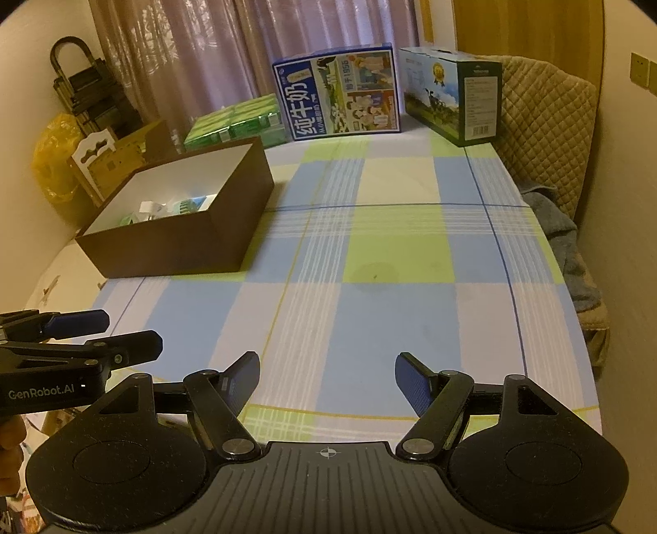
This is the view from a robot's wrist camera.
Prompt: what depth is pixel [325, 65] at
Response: approx. 56.9 centimeters

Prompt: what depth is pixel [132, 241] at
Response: approx. 42.5 centimeters

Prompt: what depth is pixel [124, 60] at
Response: approx. 126.3 centimeters

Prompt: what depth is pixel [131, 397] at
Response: approx. 7.1 centimeters

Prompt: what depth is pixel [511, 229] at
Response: approx. 41.4 centimeters

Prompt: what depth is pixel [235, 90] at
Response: approx. 149.6 centimeters

